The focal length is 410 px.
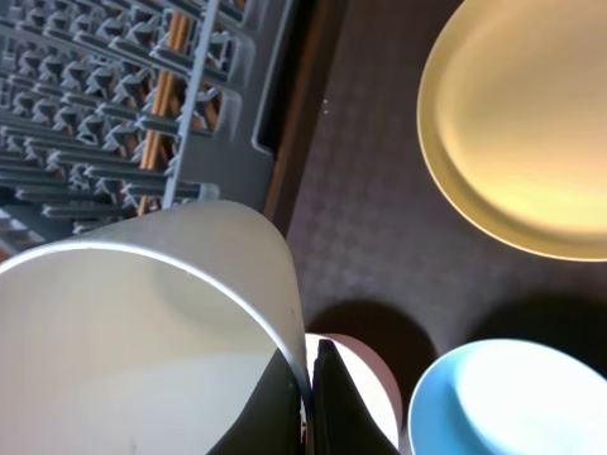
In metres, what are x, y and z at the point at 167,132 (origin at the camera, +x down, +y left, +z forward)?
(-0.077, 0.110, 0.329)

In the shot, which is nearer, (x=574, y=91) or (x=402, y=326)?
(x=574, y=91)

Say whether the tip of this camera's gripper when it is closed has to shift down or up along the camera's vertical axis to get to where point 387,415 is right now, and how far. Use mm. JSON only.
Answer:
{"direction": "down", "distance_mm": 85}

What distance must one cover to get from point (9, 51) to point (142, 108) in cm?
29.1

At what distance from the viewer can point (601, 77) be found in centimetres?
23.7

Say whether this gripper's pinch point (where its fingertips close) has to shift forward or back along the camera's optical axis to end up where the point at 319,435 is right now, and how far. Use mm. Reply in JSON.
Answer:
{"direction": "back", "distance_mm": 30}

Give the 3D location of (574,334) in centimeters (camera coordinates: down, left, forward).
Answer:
(6.5, -16.4, 24.7)

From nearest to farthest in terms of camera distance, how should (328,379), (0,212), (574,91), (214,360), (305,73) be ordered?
1. (328,379)
2. (214,360)
3. (574,91)
4. (305,73)
5. (0,212)

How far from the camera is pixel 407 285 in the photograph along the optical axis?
0.299 metres

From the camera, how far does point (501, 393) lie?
266 millimetres

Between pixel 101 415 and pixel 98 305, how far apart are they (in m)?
0.031

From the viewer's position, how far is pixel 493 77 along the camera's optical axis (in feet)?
0.867

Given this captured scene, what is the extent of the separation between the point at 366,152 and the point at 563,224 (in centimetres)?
13.9

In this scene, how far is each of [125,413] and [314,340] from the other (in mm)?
180

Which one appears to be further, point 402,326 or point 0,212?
point 0,212

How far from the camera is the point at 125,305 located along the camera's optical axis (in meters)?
0.131

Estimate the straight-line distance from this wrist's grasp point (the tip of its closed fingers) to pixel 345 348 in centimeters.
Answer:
18.8

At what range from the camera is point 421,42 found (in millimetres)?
290

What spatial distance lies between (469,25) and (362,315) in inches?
8.43

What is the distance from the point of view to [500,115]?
10.37 inches

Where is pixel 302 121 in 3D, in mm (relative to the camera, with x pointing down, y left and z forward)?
(-87, 0, 338)

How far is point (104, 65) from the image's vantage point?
450 mm

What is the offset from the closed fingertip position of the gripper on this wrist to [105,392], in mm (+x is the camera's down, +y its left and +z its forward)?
(13, 56, 22)

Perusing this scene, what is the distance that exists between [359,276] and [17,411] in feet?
0.811

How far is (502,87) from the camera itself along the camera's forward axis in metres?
0.262

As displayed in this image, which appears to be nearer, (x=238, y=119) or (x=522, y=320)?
(x=522, y=320)

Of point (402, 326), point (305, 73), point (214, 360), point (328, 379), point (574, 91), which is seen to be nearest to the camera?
point (328, 379)
